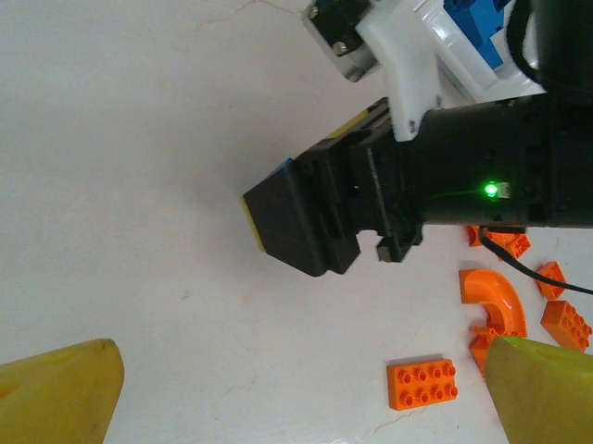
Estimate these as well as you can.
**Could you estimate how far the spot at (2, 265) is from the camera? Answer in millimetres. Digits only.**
193

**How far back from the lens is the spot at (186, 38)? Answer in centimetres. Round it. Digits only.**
27

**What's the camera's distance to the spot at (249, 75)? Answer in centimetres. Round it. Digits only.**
29

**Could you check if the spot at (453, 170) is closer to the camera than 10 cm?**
No

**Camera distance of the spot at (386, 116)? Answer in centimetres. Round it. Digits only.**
18

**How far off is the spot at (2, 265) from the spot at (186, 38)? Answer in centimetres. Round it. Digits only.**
19

